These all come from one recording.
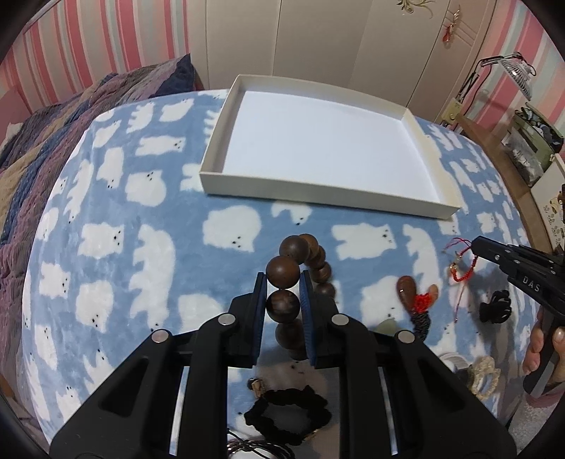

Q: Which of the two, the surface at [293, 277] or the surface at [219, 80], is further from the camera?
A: surface at [219, 80]
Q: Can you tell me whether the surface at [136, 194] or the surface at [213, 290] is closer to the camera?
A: surface at [213, 290]
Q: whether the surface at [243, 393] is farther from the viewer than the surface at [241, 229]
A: no
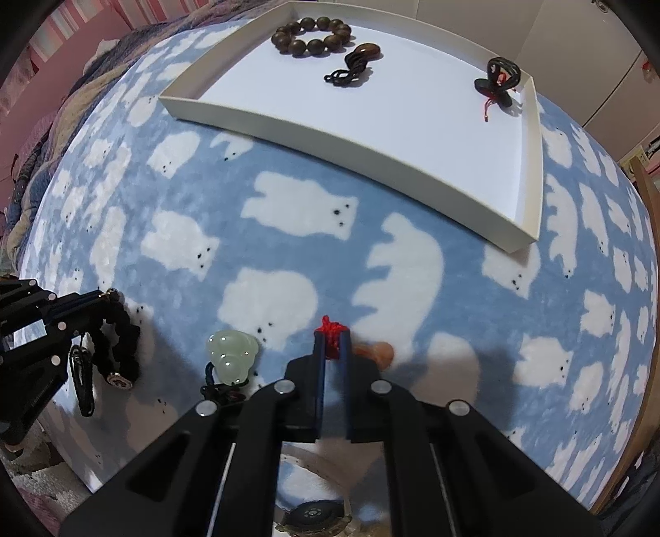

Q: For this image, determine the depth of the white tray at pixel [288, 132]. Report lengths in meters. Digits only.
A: 0.153
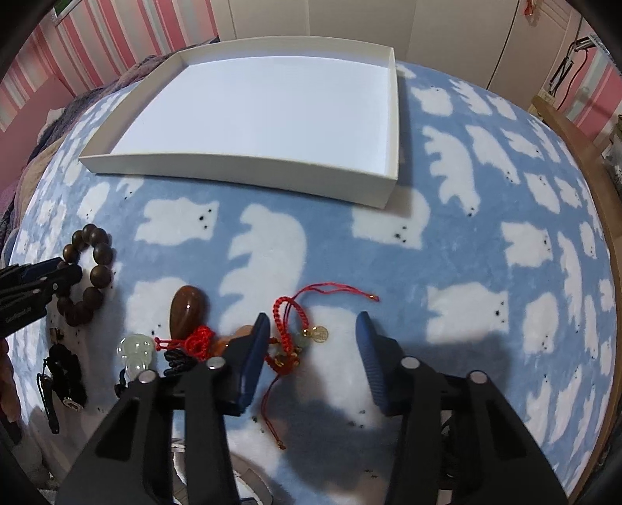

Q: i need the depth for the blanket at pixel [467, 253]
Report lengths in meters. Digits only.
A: 0.148
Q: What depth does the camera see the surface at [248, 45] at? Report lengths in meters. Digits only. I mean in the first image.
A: 0.733
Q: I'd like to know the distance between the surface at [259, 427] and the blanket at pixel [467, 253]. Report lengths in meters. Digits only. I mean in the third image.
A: 0.181
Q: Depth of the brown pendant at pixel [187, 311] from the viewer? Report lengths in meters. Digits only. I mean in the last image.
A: 0.129
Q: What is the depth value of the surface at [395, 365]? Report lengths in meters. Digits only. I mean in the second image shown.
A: 0.144
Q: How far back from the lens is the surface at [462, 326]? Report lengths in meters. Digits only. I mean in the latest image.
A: 0.130
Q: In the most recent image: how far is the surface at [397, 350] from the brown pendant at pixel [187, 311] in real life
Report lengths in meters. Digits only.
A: 0.118
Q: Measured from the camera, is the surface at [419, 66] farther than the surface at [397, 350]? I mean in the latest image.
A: yes
